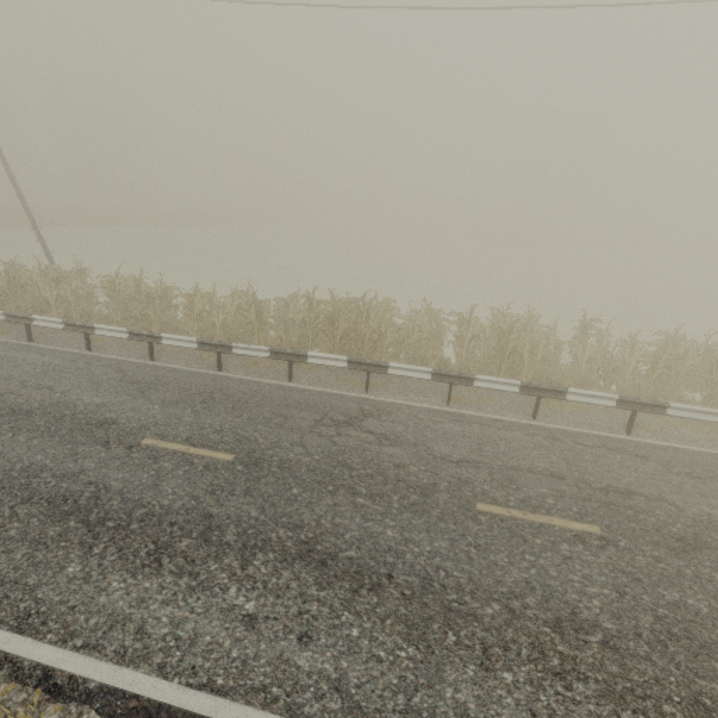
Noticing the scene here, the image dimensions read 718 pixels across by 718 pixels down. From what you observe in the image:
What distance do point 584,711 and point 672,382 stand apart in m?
10.6

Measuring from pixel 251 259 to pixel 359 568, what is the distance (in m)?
32.5

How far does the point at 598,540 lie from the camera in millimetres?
6506

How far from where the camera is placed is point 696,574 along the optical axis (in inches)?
239

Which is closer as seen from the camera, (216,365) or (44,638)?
(44,638)

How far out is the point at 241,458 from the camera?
25.2 feet

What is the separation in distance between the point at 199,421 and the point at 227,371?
3.29 m

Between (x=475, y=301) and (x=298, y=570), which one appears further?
(x=475, y=301)

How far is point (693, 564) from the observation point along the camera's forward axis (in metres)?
6.23

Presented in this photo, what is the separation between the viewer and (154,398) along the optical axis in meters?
9.59

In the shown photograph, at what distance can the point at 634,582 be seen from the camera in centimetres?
584

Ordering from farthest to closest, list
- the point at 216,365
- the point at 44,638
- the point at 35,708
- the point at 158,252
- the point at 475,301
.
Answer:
the point at 158,252 > the point at 475,301 > the point at 216,365 > the point at 44,638 > the point at 35,708

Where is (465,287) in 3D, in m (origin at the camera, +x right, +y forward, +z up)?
(7.19, 30.77, 4.85)

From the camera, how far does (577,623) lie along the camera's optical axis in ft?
17.1

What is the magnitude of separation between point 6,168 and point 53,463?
66.2ft

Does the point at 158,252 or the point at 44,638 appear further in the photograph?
the point at 158,252

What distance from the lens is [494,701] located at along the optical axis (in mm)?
4348

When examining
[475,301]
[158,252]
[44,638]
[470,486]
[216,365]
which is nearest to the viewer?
[44,638]

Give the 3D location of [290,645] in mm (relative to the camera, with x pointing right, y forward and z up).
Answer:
(-727, 4673, -3018)

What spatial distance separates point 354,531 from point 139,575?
277cm

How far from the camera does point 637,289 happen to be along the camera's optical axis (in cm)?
3496
